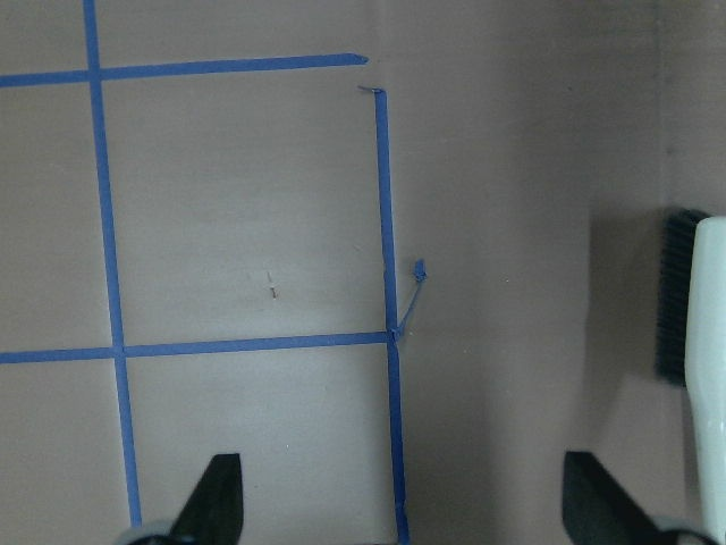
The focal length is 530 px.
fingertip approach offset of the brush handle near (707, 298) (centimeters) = 24.6
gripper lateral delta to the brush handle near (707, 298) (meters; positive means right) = 0.246
